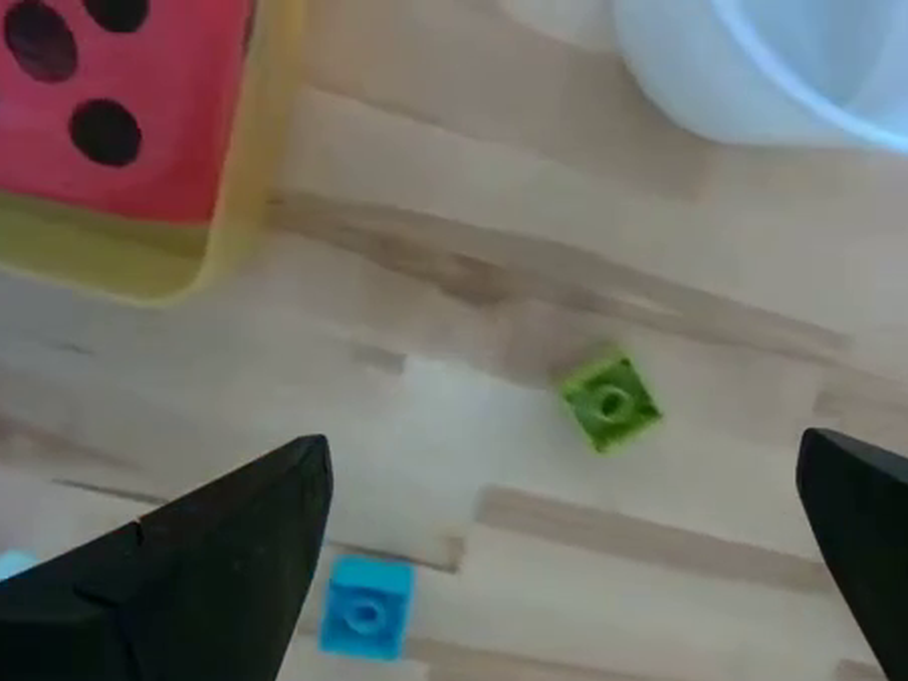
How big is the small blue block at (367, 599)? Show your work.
Actual size ≈ 3.9 cm
Endpoints: (358, 658), (374, 559)
Apparent size = √((374 − 358)² + (658 − 559)²) = 100 px
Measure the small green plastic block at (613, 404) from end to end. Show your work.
Actual size ≈ 3.3 cm
Endpoints: (587, 365), (632, 434)
Apparent size = √((632 − 587)² + (434 − 365)²) = 82 px
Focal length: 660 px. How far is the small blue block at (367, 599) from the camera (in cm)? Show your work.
Distance = focal length × actual size ÷ apparent size = 660 × 3.9 ÷ 100 = 25.7 cm
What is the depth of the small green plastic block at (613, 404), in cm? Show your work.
Distance = focal length × actual size ÷ apparent size = 660 × 3.3 ÷ 82 = 26.6 cm
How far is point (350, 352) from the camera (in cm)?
26.1
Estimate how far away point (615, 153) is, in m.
0.26
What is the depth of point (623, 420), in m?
0.26
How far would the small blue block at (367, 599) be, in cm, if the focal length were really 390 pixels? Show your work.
Distance = focal length × actual size ÷ apparent size = 390 × 3.9 ÷ 100 = 15.2 cm
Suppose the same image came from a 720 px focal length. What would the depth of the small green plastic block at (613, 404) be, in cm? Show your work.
Distance = focal length × actual size ÷ apparent size = 720 × 3.3 ÷ 82 = 29.0 cm
